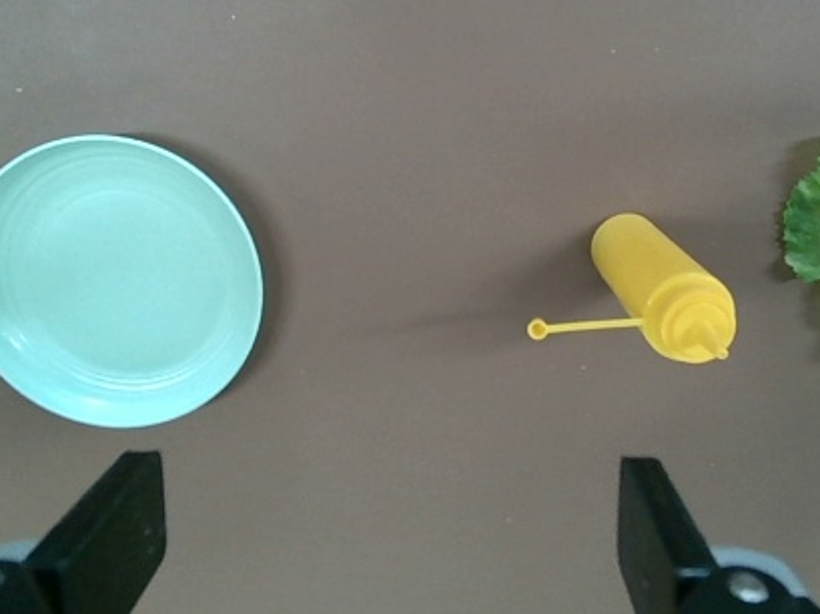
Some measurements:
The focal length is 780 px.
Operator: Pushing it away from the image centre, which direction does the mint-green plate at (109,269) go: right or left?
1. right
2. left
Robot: 2
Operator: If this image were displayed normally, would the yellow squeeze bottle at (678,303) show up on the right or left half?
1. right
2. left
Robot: 1
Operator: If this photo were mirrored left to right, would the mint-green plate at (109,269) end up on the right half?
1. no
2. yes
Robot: 2
